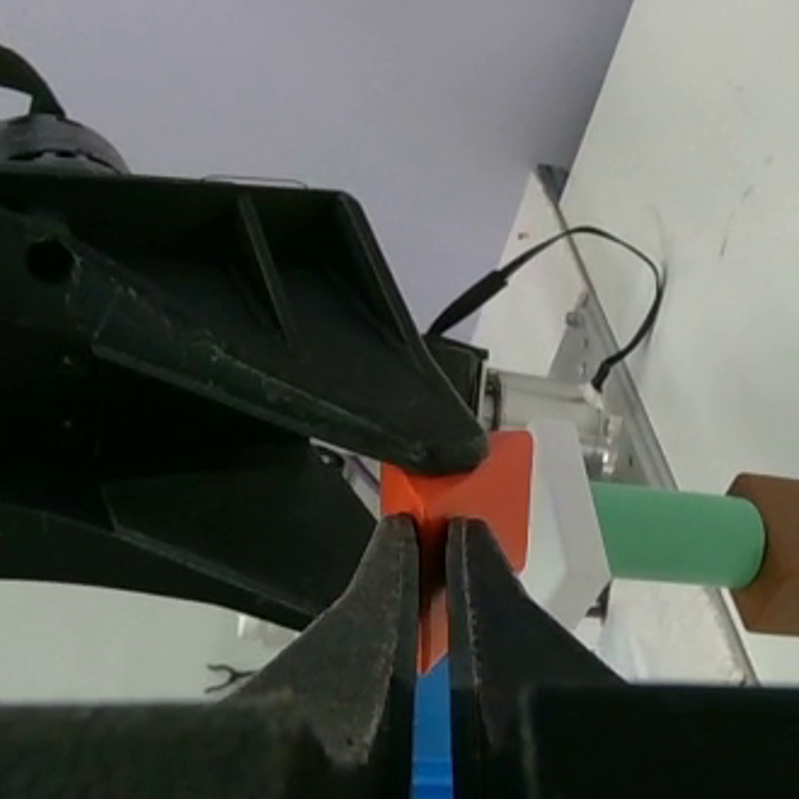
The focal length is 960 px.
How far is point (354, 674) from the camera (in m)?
0.082
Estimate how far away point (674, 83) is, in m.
0.616
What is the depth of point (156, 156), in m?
0.796
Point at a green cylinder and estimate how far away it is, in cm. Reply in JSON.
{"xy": [686, 531], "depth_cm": 29.1}
